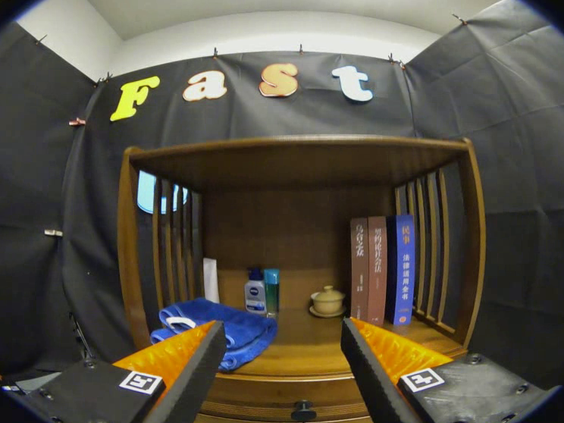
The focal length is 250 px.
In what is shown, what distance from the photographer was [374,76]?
110.4cm

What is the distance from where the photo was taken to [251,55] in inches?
45.22

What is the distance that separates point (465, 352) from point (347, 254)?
411 mm

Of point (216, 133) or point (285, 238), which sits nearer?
point (285, 238)

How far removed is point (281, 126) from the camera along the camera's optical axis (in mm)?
1048

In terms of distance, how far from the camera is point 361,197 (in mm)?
640

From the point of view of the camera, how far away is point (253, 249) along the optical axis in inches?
25.05

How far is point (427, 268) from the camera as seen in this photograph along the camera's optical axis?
0.465 m

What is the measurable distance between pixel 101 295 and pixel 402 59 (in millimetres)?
2313

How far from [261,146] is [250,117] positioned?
33.25 inches

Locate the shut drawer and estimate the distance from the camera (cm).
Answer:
(286, 396), 26.8 cm

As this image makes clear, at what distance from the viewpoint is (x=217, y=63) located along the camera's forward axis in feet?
3.745

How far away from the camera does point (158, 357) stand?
3.37 inches

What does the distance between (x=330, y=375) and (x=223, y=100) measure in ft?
4.110

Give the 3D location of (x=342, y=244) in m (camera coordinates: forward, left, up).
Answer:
(0.624, -0.156, -0.097)

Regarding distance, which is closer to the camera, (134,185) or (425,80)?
(134,185)

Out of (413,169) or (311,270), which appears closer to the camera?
(413,169)

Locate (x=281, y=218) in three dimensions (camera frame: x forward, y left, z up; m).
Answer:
(0.642, 0.001, -0.021)
